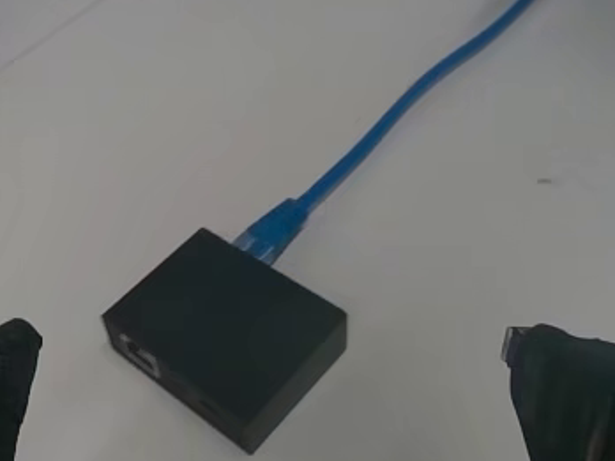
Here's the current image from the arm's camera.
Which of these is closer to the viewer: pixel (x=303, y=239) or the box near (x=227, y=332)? box near (x=227, y=332)
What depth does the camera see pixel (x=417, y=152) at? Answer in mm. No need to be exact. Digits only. 261
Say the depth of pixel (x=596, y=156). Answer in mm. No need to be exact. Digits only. 260
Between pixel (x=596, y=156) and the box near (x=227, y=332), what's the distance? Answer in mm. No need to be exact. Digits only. 150
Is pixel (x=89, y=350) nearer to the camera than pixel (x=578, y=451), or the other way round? pixel (x=578, y=451)
